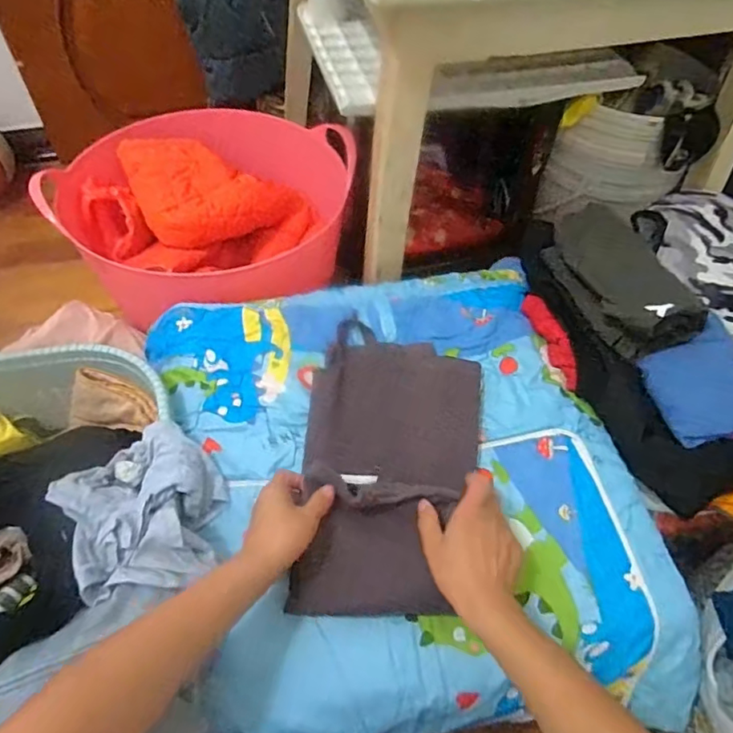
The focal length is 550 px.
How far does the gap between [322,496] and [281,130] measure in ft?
2.282

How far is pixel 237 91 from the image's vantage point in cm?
125.7

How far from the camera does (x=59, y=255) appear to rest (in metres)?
1.304

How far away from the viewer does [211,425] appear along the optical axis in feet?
2.097

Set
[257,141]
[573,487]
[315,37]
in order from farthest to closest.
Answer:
1. [257,141]
2. [315,37]
3. [573,487]

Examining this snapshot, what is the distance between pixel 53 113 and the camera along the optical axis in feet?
4.343

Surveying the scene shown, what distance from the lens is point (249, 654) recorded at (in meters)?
0.503

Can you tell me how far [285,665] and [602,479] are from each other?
1.293 feet

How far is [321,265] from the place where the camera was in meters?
0.941

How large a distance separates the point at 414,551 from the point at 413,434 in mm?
144

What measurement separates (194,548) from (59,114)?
1.268m

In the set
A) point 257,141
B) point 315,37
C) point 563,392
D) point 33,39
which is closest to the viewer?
point 563,392

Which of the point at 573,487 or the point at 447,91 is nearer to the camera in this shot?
the point at 573,487

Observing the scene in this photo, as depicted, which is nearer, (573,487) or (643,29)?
(573,487)

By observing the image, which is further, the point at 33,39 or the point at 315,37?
the point at 33,39

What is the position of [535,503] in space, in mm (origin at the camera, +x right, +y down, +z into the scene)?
(188, 152, 611)

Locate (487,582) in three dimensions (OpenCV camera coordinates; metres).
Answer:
(0.105, 0.188, 0.476)

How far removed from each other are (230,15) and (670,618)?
1289 millimetres

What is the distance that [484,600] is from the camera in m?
0.467

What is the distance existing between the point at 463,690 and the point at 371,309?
45.5 centimetres

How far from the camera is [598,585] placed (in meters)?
0.557

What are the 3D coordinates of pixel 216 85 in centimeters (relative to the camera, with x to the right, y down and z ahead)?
(-34.4, -64.2, 125.4)

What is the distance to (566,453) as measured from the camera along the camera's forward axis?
2.113ft
